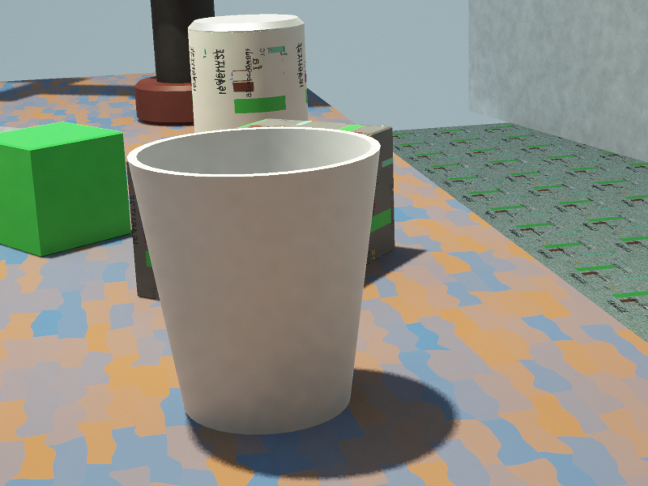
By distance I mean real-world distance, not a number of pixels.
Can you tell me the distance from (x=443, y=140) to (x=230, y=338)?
4676 mm

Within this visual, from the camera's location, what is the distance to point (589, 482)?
35.7 centimetres

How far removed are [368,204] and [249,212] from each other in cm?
4.7

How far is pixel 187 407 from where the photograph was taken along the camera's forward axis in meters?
0.414

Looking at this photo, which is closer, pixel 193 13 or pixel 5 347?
pixel 5 347

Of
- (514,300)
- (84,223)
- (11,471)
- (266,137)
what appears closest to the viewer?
(11,471)

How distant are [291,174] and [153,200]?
4.9 cm

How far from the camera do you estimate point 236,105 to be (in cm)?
71.6

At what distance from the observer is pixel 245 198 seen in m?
0.363

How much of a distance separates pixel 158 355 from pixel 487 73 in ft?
16.969

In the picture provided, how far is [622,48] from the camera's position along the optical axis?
4487 mm

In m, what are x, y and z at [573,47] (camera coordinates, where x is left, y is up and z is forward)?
(-1.032, 0.810, 4.803)

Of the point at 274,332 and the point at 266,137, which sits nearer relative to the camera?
the point at 274,332

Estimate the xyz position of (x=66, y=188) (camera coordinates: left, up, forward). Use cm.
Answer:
(13.9, 2.9, 62.6)

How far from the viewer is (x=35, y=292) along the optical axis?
0.563 meters

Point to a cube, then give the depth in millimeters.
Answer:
[61, 188], 624 millimeters

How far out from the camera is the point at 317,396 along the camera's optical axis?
40.0 cm

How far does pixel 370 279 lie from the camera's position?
565 mm
